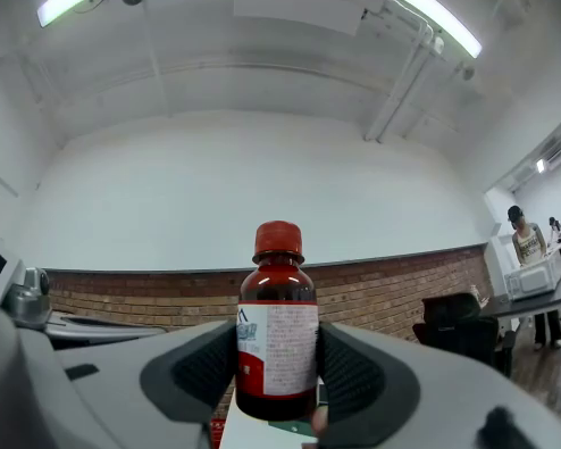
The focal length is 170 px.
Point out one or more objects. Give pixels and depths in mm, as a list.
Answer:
- bottle (276,323): 85 mm

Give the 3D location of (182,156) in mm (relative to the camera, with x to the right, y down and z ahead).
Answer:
(-812, -579, 1280)

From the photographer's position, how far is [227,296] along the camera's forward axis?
976mm

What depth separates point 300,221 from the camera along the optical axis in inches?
44.60

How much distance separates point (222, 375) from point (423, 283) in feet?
5.810

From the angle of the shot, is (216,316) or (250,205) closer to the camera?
(216,316)

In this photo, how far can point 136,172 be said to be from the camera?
115.6cm

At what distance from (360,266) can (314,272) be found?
38.0cm

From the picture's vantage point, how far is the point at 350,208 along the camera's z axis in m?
1.257

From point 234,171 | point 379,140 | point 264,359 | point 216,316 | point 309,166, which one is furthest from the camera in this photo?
point 379,140

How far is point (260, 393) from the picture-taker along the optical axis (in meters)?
0.071

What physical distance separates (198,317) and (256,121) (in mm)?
1795

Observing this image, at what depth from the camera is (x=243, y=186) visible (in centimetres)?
120.1

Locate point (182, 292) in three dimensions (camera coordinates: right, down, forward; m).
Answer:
(-0.619, 0.420, 0.939)

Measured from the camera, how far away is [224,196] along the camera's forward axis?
114.4 cm

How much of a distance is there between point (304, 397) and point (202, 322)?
105.5cm

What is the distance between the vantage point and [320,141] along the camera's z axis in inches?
63.44

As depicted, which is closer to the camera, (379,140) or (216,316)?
(216,316)
